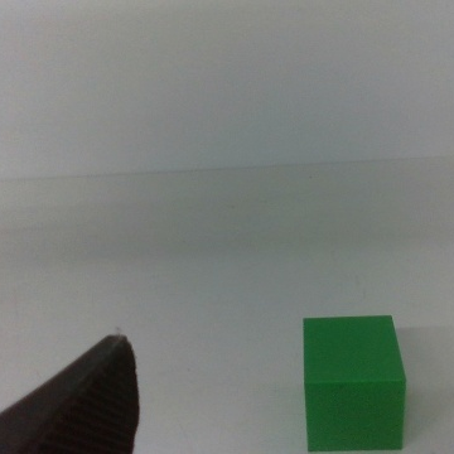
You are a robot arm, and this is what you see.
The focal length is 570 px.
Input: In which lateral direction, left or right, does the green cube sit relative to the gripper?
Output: right
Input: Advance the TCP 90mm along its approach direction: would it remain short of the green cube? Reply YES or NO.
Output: YES
